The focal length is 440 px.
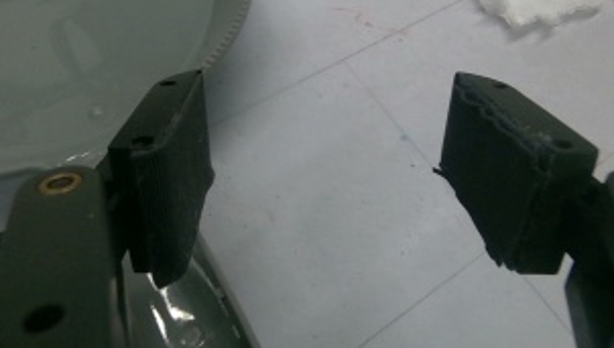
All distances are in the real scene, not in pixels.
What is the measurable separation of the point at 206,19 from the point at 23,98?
80mm

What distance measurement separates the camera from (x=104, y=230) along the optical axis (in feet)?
0.22

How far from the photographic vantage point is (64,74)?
0.18m

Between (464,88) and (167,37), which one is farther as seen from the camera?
(167,37)

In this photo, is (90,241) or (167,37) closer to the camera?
(90,241)

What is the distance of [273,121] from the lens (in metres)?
0.17

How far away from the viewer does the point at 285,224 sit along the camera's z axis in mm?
157

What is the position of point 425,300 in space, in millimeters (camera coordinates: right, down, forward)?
(39, 42, 149)

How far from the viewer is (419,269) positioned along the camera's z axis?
15.3 centimetres

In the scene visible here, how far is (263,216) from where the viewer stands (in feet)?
0.52

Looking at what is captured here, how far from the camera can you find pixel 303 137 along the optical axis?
0.562 ft

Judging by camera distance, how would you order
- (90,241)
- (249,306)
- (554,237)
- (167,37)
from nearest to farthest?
(90,241)
(554,237)
(249,306)
(167,37)

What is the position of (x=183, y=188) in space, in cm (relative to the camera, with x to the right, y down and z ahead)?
(-2.5, 0.3, 8.8)

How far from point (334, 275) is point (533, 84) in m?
0.12

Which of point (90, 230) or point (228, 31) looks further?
point (228, 31)

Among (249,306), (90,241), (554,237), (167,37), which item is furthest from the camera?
(167,37)

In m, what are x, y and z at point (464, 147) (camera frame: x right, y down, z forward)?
(0.037, -0.006, 0.104)

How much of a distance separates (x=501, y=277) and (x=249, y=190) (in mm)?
93

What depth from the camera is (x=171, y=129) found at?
8.2 cm

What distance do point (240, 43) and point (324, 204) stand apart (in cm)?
8.0

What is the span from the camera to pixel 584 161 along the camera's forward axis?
0.254 ft

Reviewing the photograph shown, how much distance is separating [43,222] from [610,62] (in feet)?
0.74

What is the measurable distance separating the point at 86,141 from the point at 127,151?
103 mm
